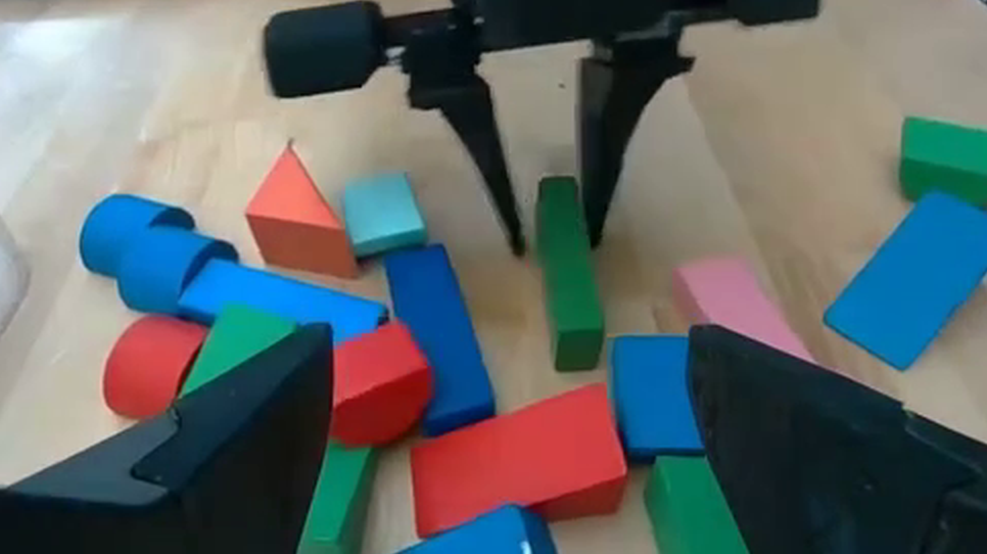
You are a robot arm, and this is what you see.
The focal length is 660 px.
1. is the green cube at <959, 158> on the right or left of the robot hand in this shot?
Right
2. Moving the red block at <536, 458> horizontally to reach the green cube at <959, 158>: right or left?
Right
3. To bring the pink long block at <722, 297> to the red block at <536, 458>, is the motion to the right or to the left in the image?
Left
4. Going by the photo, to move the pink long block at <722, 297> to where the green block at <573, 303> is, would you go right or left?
Left
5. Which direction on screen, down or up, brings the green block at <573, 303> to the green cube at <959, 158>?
Up
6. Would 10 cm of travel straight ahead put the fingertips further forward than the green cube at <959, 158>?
No
